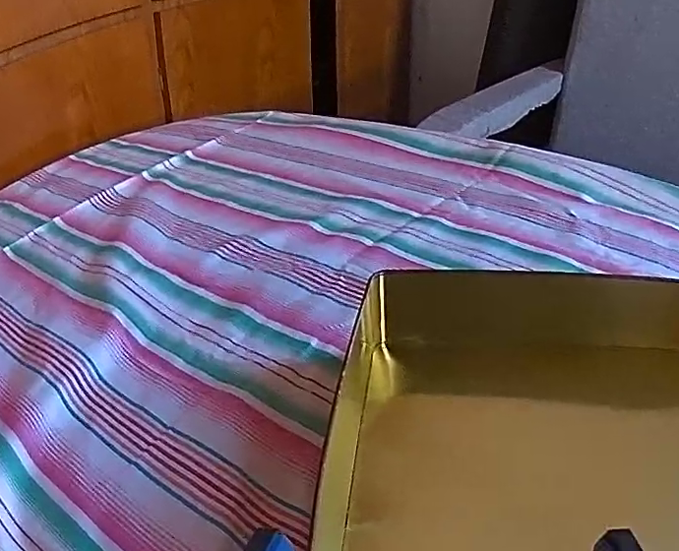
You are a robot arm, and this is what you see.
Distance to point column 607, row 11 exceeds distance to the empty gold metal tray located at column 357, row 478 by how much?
0.659 meters
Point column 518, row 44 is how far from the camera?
1.114 meters
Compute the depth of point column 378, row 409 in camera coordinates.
0.326 meters
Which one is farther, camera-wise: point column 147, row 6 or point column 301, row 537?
point column 147, row 6
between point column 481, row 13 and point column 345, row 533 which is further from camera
point column 481, row 13
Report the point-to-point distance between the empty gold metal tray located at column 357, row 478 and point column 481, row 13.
1.347 meters
